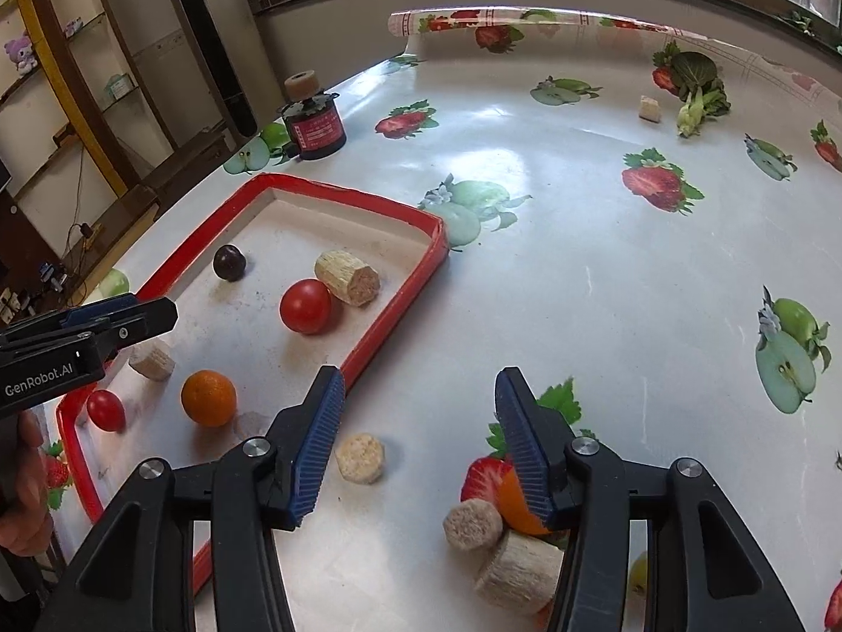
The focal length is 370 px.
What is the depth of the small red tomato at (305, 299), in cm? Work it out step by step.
True size ≈ 3.2 cm
Edge pixels: (305, 279), (305, 334)
Size in the image = 334 - 279 = 55 px
Depth = focal length × true size / size in the image = 370 × 3.2 / 55 = 21.5 cm
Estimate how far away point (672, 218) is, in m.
0.230
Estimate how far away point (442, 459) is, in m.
0.166
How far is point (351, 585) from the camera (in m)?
0.130
